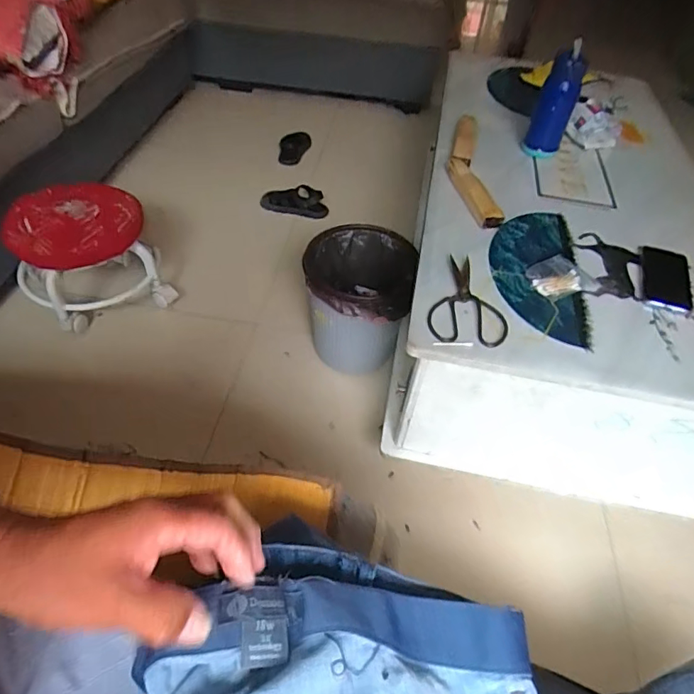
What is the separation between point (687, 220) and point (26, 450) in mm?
1103

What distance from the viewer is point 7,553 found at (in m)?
0.27

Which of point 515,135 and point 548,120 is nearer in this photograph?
point 548,120

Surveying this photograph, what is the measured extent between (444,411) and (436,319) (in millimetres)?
189

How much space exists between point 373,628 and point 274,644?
0.232 feet

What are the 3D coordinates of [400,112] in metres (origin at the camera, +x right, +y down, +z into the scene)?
(0.230, -1.008, 2.118)

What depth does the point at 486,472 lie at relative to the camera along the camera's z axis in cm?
94.4

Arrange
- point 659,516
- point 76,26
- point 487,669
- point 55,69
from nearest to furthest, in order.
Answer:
point 487,669, point 659,516, point 55,69, point 76,26

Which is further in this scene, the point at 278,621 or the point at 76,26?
the point at 76,26

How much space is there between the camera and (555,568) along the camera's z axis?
0.93 metres

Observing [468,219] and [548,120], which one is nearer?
[468,219]

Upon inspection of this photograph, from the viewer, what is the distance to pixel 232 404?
114.6cm

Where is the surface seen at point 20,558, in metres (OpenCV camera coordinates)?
(-0.176, 0.114, 0.265)

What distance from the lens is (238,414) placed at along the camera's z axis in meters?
1.14

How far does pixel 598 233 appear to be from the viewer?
939 mm

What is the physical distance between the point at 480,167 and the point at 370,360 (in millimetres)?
554

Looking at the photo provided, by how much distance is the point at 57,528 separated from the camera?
278 millimetres

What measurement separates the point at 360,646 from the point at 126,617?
151 mm

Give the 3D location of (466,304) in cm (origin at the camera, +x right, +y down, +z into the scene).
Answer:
(18.4, -6.5, 75.8)

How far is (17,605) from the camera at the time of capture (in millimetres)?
263

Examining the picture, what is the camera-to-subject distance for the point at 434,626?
368mm

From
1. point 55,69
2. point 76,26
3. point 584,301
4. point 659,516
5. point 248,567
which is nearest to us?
point 248,567

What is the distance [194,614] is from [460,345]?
1.679ft
